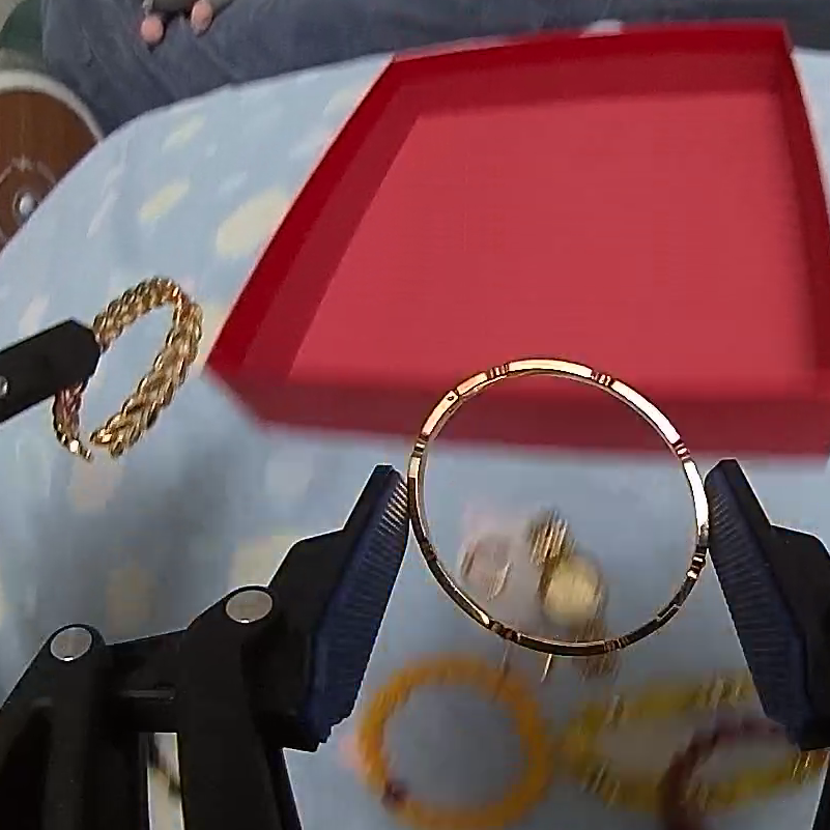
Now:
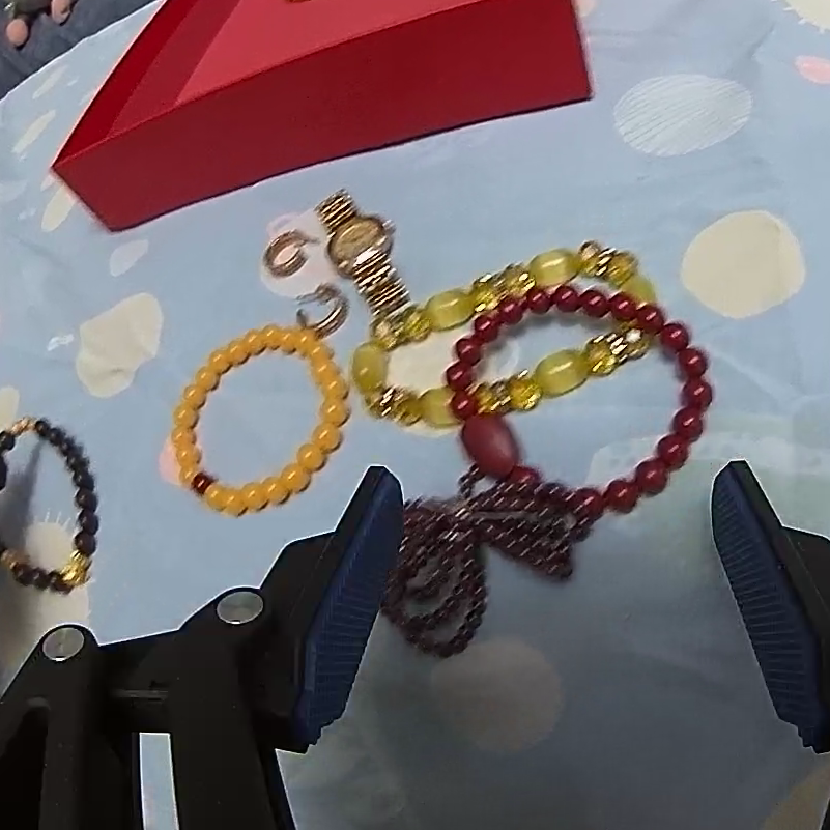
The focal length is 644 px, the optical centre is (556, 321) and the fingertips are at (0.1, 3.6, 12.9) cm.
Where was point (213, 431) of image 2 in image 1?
[404, 745]
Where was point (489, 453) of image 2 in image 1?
out of view
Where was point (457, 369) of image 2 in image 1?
[672, 774]
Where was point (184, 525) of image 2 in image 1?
out of view
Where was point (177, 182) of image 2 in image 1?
[353, 411]
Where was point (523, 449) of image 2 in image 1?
out of view
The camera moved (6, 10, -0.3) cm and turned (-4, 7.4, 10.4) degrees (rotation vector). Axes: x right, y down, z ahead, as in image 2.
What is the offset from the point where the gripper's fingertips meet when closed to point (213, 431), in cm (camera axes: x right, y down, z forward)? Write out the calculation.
In image 1: (404, 745)
Lens distortion: too large to triangulate
Depth by eye ~ 18.0 cm
Right of the camera ~ -10.8 cm
Down from the camera ~ 3.5 cm
Offset = (right, down, depth) - fingertips = (-10.8, 3.5, 18.0) - (0.1, 3.6, 12.9) = (-10.9, -0.1, 5.1) cm
Between the fingers? no
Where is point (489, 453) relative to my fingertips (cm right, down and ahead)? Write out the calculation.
In image 1: out of view, so can't triangulate
Depth by eye ~ 15.0 cm
Right of the camera = (x - centre x) * depth / focal length = (489 - 556) * 15.0 / 644 = -1.6 cm
Down from the camera = (y - centre y) * depth / focal length = (453 - 321) * 15.0 / 644 = 3.1 cm
Offset = (right, down, depth) - fingertips = (-1.6, 3.1, 15.0) - (0.1, 3.6, 12.9) = (-1.7, -0.5, 2.1) cm
Between the fingers? no
